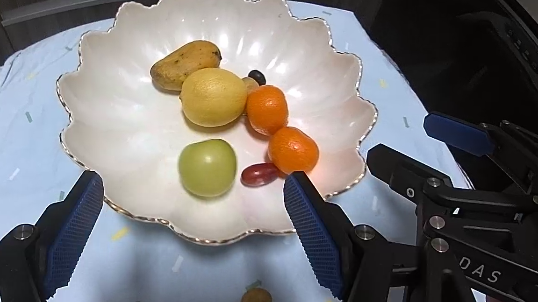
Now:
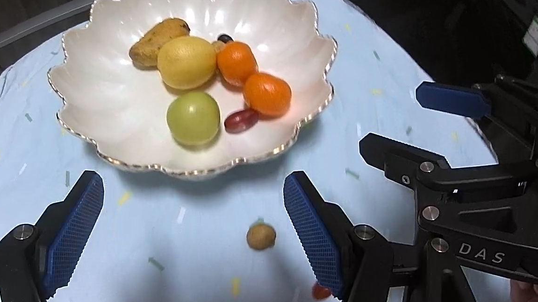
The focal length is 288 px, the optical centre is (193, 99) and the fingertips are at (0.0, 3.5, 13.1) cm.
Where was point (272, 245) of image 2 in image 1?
out of view
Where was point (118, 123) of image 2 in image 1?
[126, 151]
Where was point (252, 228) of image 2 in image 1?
[250, 291]
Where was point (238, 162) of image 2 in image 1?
[253, 232]
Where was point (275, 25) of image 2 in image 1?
[312, 71]
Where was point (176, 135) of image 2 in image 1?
[187, 184]
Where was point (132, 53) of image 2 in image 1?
[154, 72]
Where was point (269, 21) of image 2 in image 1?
[307, 65]
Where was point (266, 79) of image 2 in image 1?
[297, 137]
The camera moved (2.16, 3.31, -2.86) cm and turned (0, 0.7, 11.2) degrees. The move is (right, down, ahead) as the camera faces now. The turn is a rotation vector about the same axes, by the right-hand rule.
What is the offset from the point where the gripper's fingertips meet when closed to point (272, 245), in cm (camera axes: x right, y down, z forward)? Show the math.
Same point in image 1: out of view, so can't triangulate
Depth ≈ 20.5 cm
Right of the camera ≈ 6.4 cm
Down from the camera ≈ 11.8 cm
From the fingertips = (right, down, depth) - fingertips = (6.4, 11.8, 20.5) - (0.0, 3.5, 13.1) = (6.4, 8.3, 7.4) cm
Between the fingers? no
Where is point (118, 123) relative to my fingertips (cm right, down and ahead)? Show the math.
Same point in image 1: (126, 151)
Lens distortion: small
With the camera's turn undone = (126, 151) rotated by (0, -0.7, -11.2) degrees = (134, 164)
Disparity in y = 164 - 123 = 41 px
Pixels from centre = 164 - 99 = 65 px
Depth = (focal length × move down - pixels from centre × move ahead) / disparity = (288 × 3.31 - 65 × (-2.86)) / 41 = (953.28 - (-185.9)) / 41 = 1139.18 / 41 = 27.8 cm
Right of the camera ≈ -7.5 cm
Down from the camera ≈ 2.4 cm
From the fingertips = (right, down, depth) - fingertips = (-7.5, 2.4, 27.8) - (0.0, 3.5, 13.1) = (-7.5, -1.1, 14.7) cm
Between the fingers? no
